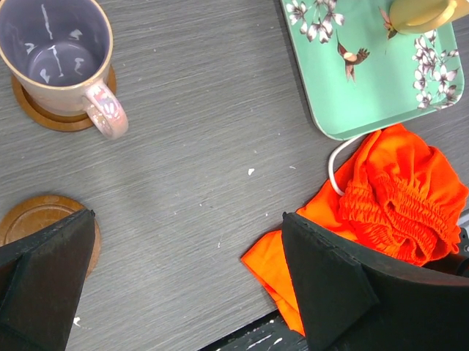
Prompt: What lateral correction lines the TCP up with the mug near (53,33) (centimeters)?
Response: 13.6 cm to the left.

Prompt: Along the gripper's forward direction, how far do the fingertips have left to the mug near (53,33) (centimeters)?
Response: 23.0 cm.

